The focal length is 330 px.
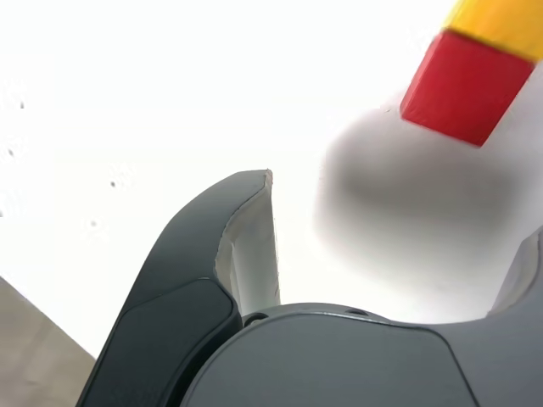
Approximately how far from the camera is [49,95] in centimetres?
28.2

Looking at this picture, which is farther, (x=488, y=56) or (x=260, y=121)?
(x=260, y=121)

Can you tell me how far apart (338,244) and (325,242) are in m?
0.010

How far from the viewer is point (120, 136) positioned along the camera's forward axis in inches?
10.79

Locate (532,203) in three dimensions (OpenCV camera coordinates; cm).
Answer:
(15.6, 0.0, 19.4)

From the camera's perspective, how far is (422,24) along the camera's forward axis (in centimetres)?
17.7

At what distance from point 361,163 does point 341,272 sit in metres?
0.089

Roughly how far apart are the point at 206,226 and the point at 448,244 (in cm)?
19.0

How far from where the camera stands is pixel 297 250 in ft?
0.856

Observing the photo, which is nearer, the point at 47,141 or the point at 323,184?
the point at 323,184

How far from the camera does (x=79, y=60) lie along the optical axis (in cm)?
25.8

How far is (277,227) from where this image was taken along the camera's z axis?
10.18 inches

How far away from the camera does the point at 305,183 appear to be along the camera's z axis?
236mm

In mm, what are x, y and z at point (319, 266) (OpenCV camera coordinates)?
(40, 49, 260)

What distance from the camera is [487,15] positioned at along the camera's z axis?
136 mm

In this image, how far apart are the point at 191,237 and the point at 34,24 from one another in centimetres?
28.2

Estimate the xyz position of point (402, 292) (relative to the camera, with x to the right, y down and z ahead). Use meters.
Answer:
(0.099, 0.066, 0.245)

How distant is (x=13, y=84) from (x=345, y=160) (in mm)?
295

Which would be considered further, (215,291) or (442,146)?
(442,146)

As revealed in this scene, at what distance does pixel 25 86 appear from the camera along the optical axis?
0.287 metres

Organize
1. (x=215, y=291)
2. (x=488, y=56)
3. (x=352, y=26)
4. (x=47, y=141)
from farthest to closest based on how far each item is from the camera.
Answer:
(x=47, y=141)
(x=352, y=26)
(x=488, y=56)
(x=215, y=291)

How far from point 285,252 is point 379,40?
16.1 centimetres

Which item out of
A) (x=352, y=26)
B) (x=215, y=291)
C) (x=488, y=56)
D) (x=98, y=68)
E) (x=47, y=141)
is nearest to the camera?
(x=215, y=291)
